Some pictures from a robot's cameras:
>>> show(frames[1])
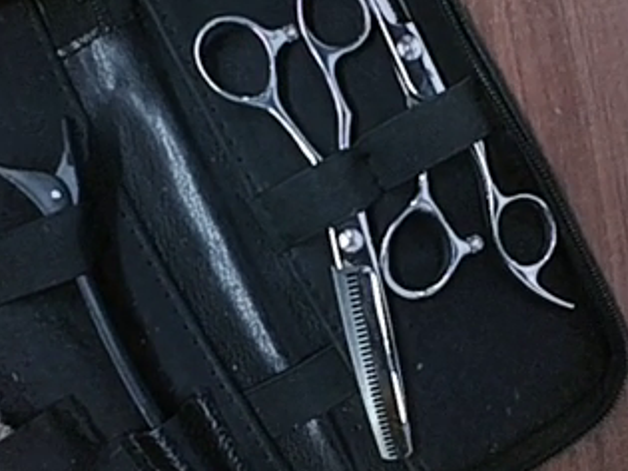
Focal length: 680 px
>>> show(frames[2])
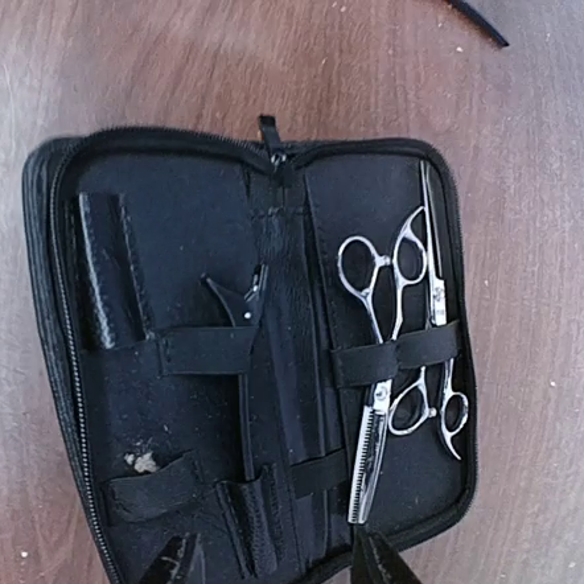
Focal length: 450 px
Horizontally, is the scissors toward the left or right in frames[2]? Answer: Right.
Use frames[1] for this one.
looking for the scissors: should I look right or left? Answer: Right.
